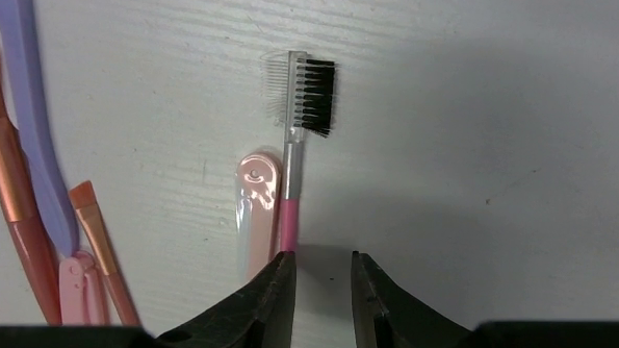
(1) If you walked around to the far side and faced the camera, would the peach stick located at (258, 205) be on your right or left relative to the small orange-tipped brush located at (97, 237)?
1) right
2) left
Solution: 2
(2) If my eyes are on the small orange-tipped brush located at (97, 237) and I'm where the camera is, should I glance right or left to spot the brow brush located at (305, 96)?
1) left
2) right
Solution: 2
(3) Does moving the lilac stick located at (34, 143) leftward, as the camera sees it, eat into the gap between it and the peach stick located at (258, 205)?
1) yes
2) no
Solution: 2
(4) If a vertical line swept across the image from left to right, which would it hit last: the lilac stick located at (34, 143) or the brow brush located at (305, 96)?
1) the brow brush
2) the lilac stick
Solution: 1
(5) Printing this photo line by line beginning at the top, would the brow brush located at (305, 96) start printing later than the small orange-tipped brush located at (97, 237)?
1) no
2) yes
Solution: 1
